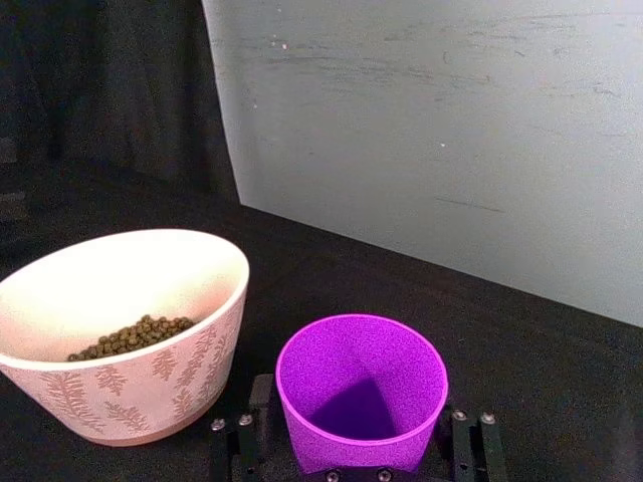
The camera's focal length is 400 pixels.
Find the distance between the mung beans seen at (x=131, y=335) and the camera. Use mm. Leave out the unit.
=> 262
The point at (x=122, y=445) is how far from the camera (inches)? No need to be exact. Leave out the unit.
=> 8
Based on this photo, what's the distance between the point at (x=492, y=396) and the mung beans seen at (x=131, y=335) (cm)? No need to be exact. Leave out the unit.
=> 24
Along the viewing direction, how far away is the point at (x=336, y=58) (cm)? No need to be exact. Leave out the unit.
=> 69
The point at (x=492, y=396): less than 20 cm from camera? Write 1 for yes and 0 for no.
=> 0
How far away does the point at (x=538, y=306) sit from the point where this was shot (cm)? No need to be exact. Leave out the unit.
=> 32
